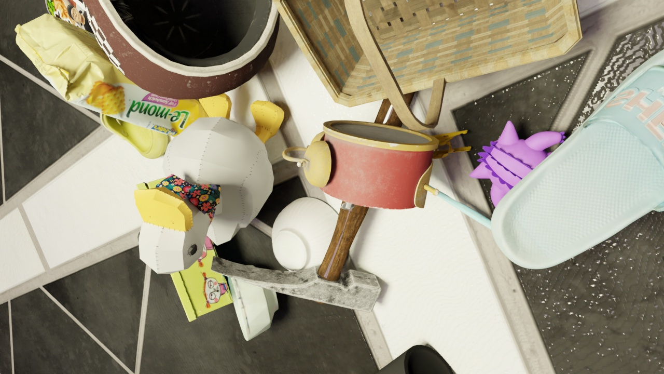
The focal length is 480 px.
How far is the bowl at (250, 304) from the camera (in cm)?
73.9
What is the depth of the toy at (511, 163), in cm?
48.4
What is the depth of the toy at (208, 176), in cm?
60.2
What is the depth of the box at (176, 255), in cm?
75.9
